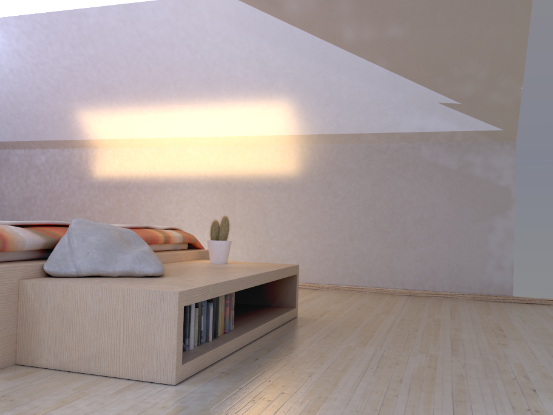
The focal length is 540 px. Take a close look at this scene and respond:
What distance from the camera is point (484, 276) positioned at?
4.16 metres

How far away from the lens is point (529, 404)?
5.46ft

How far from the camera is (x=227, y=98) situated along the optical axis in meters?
4.52

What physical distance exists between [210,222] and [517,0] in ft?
9.72

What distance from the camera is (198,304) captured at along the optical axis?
2084 mm

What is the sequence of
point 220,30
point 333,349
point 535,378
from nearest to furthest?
1. point 535,378
2. point 333,349
3. point 220,30

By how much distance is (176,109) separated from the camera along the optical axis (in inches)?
186

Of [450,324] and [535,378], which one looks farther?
[450,324]

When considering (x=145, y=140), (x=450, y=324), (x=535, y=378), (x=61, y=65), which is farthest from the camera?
(x=145, y=140)

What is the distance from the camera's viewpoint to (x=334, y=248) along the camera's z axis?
4.53m

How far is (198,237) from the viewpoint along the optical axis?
193 inches

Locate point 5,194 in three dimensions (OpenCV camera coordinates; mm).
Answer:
(-2811, -138, 5603)

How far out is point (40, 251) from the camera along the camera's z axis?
223cm

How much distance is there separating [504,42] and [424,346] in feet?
7.56

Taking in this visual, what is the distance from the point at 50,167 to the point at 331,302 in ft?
10.9

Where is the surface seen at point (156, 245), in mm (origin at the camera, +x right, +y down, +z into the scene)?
(-691, 221, 3112)

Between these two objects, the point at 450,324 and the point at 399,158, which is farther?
the point at 399,158

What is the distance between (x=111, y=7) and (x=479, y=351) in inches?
142

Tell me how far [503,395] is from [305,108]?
3.06m

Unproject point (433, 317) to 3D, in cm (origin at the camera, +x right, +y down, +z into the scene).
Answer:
(96, 67, 329)

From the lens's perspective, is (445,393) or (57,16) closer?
(445,393)

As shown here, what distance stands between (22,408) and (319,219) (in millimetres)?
3299

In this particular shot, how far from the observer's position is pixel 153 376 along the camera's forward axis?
1.77 m
